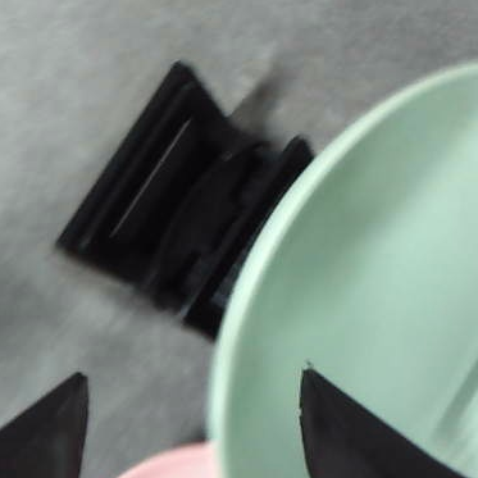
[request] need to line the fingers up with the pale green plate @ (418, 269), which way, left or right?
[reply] right
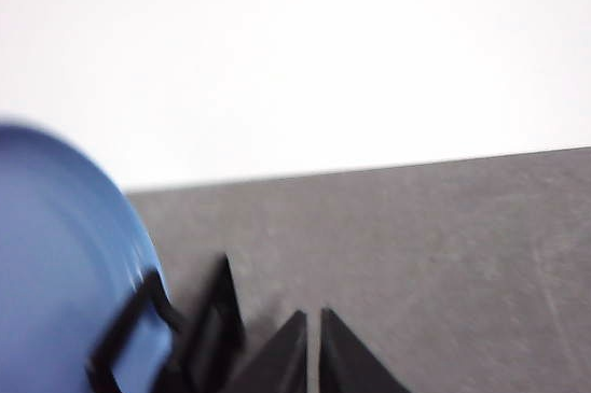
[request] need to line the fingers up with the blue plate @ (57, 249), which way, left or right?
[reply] left
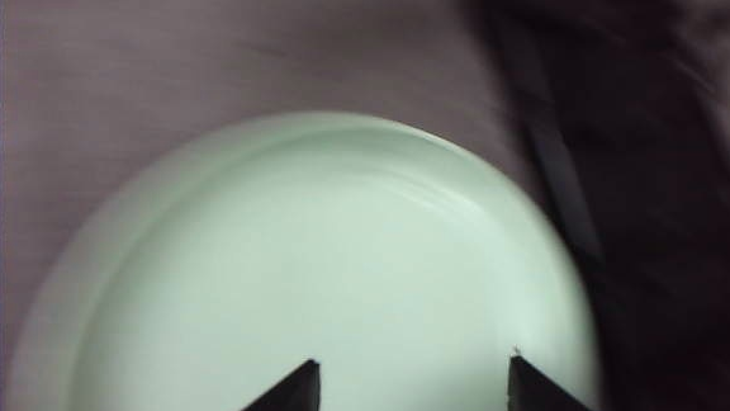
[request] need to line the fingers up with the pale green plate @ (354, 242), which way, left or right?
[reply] left
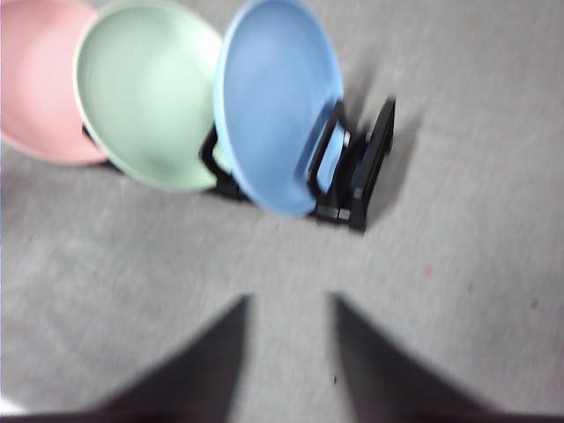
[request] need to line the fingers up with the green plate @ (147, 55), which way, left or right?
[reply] left
